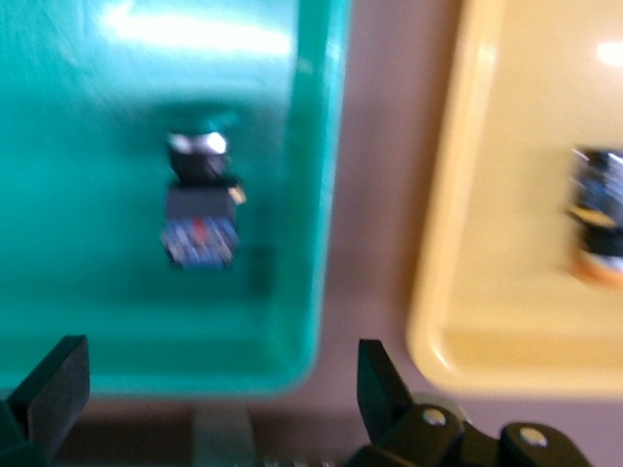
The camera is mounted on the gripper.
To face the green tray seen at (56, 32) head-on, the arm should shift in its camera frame up.
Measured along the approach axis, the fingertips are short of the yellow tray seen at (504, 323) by five inches.
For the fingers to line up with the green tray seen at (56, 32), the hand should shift three inches left.
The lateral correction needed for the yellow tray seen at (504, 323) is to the right.
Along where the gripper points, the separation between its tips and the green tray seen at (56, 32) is three inches.
